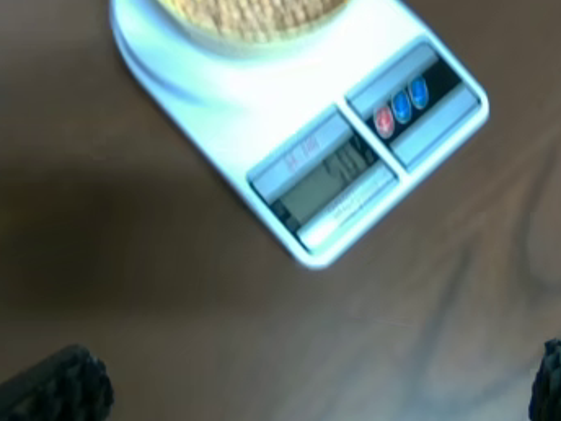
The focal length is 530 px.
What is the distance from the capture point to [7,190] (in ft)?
1.024

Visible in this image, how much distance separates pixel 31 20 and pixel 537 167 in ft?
1.085

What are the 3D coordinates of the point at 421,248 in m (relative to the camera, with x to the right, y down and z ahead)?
(0.083, 0.022, 0.305)

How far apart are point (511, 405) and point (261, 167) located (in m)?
0.189

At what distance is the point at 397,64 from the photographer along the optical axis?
0.311 meters

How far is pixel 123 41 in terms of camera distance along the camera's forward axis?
1.001 feet

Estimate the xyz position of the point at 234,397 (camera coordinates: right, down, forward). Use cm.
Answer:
(-2.3, 9.8, 28.3)

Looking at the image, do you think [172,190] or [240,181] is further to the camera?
[172,190]

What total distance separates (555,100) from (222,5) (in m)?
0.220

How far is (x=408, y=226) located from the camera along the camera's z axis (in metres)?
0.308

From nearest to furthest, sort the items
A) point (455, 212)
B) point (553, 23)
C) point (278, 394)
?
point (278, 394), point (455, 212), point (553, 23)

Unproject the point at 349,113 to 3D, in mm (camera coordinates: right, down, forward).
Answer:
(41, -56, 304)

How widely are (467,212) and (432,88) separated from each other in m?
0.077

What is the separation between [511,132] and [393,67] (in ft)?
0.288

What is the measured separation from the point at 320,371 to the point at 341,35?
0.193 m

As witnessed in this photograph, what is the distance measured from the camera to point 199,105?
11.77 inches

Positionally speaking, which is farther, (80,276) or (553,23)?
(553,23)

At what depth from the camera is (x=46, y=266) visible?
301mm

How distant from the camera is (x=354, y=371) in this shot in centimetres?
28.7

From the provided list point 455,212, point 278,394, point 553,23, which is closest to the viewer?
point 278,394

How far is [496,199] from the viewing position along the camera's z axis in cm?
31.3

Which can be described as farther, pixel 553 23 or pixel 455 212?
pixel 553 23

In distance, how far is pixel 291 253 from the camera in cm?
28.9
